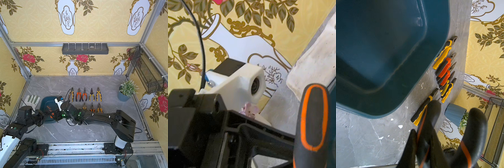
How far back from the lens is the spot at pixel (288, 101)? 43.5 centimetres
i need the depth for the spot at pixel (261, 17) 49.9 centimetres
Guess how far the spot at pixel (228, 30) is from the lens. 49.2 centimetres
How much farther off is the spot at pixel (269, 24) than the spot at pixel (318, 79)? 13.5 centimetres
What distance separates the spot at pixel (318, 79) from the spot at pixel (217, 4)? 27.9 centimetres
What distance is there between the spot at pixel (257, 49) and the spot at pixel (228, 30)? 8.3 centimetres
